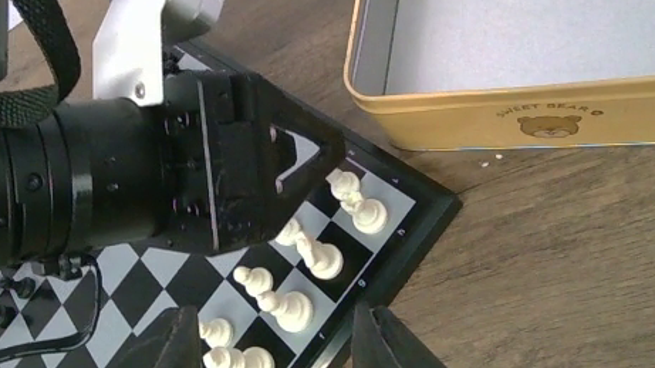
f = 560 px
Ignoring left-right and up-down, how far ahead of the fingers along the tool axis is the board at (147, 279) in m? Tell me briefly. Around 0.205 m forward.
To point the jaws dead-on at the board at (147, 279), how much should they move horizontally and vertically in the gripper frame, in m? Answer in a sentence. It's 0.079 m left and 0.152 m down.
